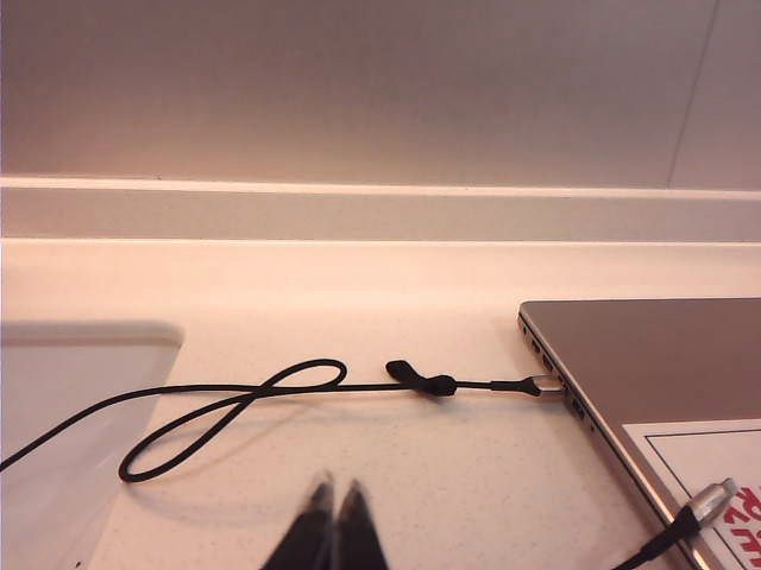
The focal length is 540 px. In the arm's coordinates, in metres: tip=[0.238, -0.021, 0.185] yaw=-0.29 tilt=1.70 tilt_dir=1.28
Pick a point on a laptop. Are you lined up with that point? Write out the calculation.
Laptop: at (643, 365)
Going straight down, the gripper lands: below the picture
Error right in the picture ≈ 0.157 m
Error up in the picture ≈ 0.199 m
Picture right, in the arm's axes = (cos(yaw), sin(yaw)) = (cos(-0.29), sin(-0.29)) = (0.958, -0.286)
Picture up, in the arm's axes = (-sin(yaw), cos(yaw)) = (0.286, 0.958)
Move = error right × picture right + error up × picture up = 0.157 × (0.958, -0.286) + 0.199 × (0.286, 0.958) = (0.207, 0.146) m
Target = tip + move = (0.238, -0.021) + (0.207, 0.146) = (0.445, 0.125) m
Distance to move = √(0.207² + 0.146²) = 0.253 m
Lined up (within 0.02 m)? 0.253 ≥ 0.02, so no
